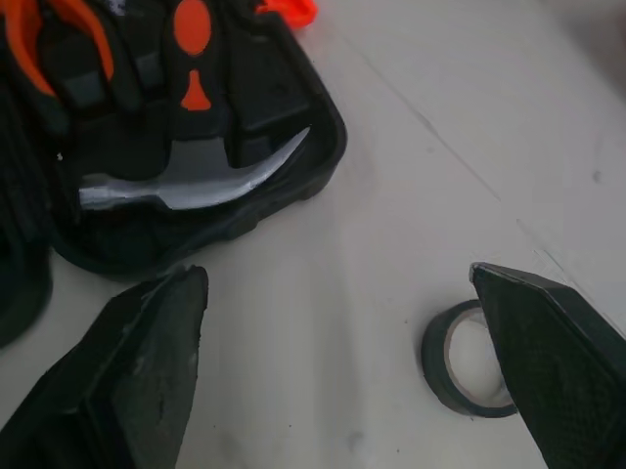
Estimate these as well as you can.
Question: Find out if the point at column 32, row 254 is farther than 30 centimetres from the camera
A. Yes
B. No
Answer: B

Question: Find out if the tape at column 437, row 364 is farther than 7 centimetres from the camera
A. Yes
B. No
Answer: A

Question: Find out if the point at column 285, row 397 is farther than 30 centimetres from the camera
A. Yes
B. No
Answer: B

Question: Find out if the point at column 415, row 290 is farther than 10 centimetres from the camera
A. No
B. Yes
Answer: B

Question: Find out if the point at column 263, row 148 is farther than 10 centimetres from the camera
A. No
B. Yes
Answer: B

